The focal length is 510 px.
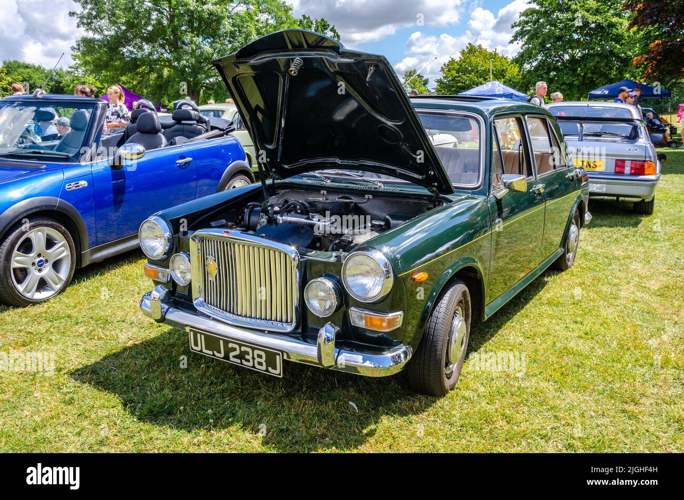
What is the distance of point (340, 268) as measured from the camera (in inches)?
107

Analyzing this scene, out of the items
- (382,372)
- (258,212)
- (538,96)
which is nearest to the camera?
(382,372)

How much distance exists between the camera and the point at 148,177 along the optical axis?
5.48m

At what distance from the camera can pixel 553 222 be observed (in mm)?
4723

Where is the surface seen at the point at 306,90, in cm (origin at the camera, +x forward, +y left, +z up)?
(356, 25, 112)

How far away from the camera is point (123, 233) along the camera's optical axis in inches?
207

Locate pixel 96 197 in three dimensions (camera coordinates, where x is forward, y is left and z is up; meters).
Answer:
(4.92, 2.38, 0.51)

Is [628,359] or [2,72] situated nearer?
[628,359]

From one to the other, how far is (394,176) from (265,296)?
4.58ft

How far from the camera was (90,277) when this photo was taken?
514 centimetres

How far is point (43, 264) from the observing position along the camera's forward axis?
4.55 metres

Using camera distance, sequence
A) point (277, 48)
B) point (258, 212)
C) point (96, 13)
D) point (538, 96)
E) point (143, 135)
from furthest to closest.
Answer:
point (96, 13)
point (538, 96)
point (143, 135)
point (258, 212)
point (277, 48)

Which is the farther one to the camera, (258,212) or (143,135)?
(143,135)

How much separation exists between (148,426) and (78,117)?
3611mm

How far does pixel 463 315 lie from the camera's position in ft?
10.8

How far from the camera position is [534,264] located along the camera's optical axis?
443cm

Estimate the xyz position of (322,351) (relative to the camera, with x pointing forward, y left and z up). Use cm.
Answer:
(262, 10, -53)

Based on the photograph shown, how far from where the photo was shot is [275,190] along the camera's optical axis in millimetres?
4242

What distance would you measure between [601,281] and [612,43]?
2803 cm

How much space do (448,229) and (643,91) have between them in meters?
29.7

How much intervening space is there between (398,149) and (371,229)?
582mm

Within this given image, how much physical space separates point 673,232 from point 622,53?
2530 centimetres
